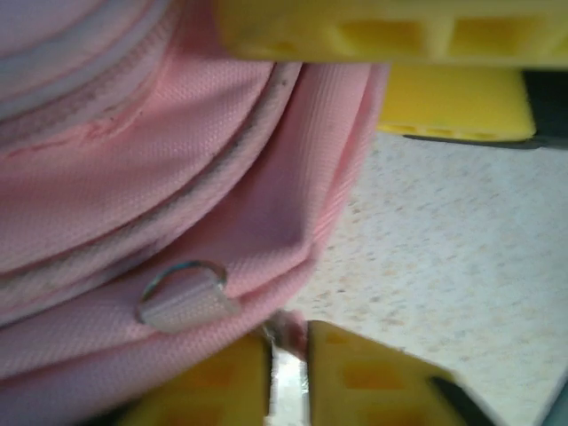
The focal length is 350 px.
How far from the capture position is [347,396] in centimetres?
5.7

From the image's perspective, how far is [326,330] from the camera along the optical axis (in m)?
0.082

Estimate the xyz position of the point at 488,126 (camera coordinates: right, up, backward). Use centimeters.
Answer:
(5.4, 2.3, -9.0)

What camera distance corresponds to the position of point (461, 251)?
0.206m

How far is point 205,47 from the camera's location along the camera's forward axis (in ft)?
0.216

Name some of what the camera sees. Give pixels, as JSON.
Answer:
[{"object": "metal zip ring", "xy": [182, 297]}]

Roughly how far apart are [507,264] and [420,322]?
9.4 centimetres

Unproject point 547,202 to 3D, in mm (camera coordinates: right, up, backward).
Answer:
(206, 8, -268)

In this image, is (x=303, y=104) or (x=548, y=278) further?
(x=548, y=278)

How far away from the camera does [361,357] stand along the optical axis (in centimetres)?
7.0

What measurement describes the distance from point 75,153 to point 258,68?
1.50 inches

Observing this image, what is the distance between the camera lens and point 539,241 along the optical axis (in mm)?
251

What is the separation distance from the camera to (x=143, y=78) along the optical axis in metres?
0.063

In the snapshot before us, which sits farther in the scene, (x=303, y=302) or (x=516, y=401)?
(x=516, y=401)

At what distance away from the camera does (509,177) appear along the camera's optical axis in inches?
9.79

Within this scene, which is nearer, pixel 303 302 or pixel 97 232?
pixel 97 232
